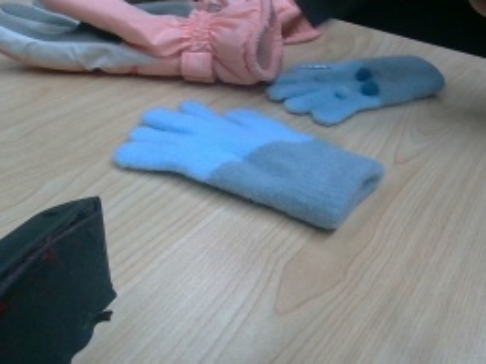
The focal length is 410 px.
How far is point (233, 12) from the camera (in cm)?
28.8
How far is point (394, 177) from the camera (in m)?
0.23
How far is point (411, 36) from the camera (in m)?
0.47
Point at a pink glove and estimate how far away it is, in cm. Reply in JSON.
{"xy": [220, 45], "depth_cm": 26.9}
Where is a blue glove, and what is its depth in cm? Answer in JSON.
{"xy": [235, 149], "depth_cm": 21.8}
